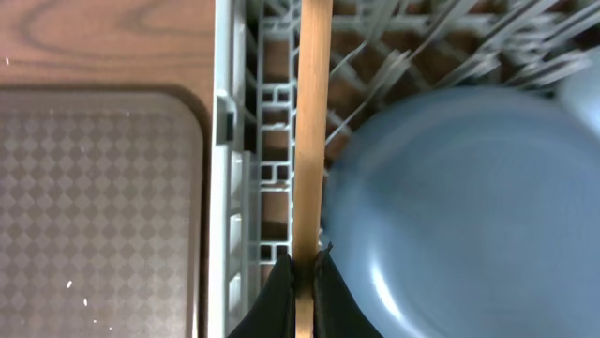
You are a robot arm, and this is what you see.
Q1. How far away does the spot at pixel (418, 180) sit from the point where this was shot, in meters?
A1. 0.171 meters

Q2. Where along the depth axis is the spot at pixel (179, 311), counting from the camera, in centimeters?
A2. 26.9 centimeters

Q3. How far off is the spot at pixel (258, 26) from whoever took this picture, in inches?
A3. 10.5 inches

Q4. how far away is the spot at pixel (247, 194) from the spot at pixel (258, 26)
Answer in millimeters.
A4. 149 millimeters

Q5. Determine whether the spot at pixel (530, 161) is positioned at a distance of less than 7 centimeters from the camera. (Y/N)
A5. N

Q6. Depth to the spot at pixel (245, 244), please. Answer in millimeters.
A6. 218 millimeters

